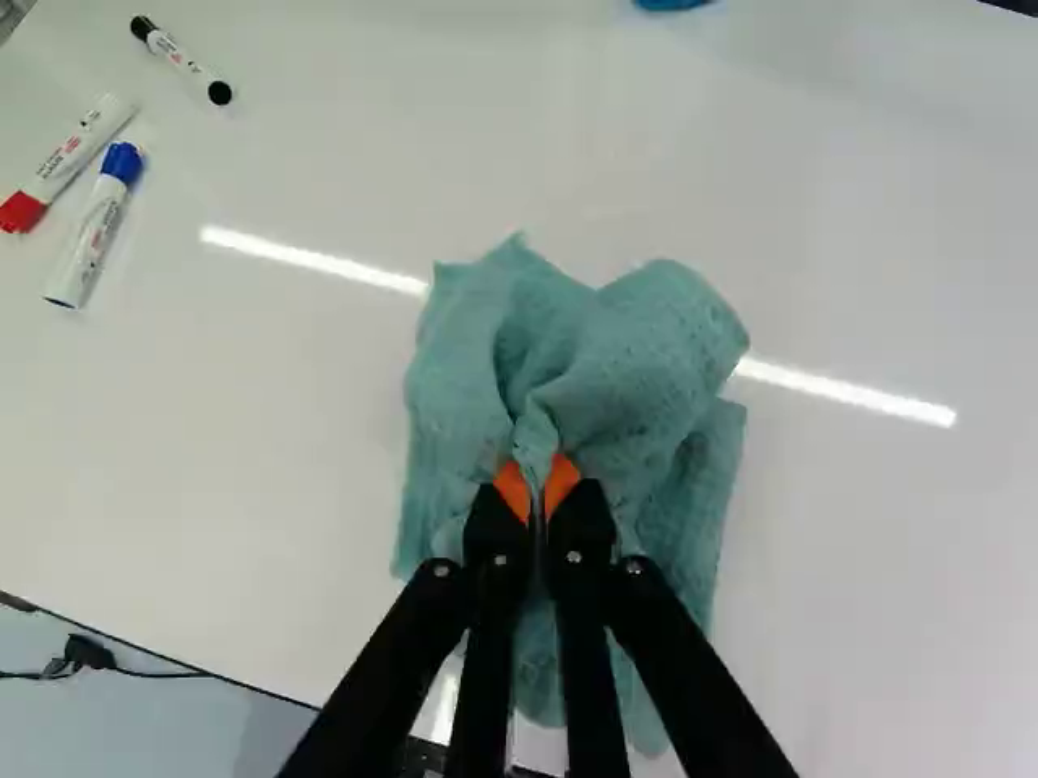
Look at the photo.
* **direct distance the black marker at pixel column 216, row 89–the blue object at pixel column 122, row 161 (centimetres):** 8.2
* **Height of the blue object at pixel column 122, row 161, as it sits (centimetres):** 1.6
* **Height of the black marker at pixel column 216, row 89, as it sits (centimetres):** 1.6
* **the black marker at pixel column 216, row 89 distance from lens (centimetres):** 27.1
